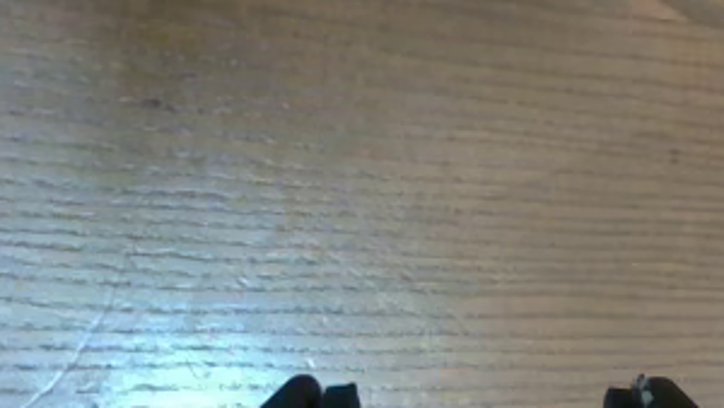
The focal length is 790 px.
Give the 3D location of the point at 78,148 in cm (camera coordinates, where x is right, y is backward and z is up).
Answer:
(-5.7, -17.1, 1.2)

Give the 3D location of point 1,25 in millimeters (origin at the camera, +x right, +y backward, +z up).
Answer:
(-69, -163, 35)

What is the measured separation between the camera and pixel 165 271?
0.18 m

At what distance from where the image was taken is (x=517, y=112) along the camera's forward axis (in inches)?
7.54

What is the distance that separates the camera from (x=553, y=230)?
0.661 feet

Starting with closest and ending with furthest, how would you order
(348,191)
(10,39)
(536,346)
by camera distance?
1. (10,39)
2. (348,191)
3. (536,346)

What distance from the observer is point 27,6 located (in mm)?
163

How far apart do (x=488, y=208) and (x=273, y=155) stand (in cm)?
5.5

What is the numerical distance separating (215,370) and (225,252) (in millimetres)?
28

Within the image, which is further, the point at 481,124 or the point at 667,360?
the point at 667,360

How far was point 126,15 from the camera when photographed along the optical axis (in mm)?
167

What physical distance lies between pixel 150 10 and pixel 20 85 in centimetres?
2.9

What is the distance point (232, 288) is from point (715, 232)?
13.3 cm

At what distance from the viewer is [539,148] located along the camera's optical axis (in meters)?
0.20

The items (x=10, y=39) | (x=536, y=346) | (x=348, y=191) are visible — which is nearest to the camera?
(x=10, y=39)

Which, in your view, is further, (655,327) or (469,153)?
(655,327)

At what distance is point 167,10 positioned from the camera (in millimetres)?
169

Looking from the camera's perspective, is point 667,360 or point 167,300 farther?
point 667,360

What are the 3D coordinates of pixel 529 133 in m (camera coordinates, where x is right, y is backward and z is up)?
(0.043, -0.194, 0.018)

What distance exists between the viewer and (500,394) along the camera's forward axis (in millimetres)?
208

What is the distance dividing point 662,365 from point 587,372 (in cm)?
2.5

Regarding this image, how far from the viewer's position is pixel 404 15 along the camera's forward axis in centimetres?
18.0

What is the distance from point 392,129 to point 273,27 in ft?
0.12
